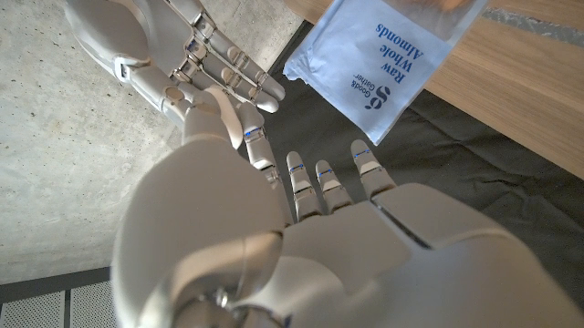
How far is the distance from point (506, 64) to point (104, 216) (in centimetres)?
135.9

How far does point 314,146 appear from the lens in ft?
2.137

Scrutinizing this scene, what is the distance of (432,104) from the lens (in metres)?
0.467

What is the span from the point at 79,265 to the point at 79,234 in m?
0.249

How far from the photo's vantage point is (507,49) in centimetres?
24.1

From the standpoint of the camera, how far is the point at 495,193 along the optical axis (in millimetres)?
396

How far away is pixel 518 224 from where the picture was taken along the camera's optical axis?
37.5 centimetres

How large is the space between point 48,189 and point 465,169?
1.285 m

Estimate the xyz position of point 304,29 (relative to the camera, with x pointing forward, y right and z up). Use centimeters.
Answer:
(79.2, 6.5, 50.1)

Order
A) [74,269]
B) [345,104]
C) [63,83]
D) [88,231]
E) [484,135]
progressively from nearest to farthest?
[345,104], [484,135], [63,83], [88,231], [74,269]

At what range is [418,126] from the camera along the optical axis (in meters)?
0.482

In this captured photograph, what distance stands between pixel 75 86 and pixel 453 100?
0.994m

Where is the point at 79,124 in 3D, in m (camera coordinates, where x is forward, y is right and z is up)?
(0.666, -0.682, 0.135)

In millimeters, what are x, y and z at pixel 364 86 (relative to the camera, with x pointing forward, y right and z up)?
(191, 72, 72)

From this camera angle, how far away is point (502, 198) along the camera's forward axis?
39.0 centimetres

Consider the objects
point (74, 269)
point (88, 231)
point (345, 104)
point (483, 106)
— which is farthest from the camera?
point (74, 269)

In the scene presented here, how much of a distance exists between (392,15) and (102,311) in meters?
1.557

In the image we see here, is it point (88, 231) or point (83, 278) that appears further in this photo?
point (83, 278)

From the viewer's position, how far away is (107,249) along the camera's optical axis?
1.081 meters

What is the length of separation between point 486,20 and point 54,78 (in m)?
0.943

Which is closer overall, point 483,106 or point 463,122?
point 483,106

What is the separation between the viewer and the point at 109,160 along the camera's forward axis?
792 mm

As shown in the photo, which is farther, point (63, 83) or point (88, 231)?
point (88, 231)
